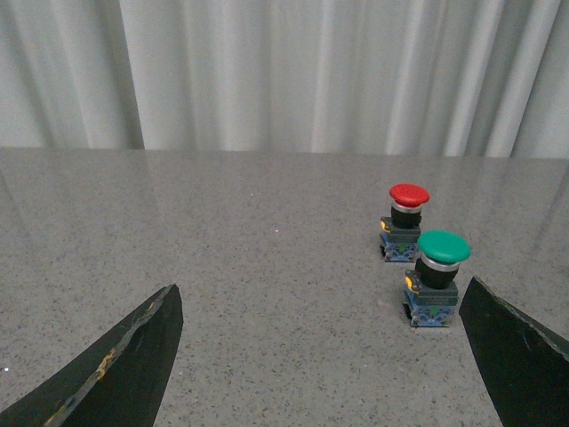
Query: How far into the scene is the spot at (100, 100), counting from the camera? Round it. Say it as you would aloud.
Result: Sixty-five centimetres
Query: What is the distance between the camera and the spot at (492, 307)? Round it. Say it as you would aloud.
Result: Nine centimetres
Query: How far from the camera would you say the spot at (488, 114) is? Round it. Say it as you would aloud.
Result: Sixty-five centimetres
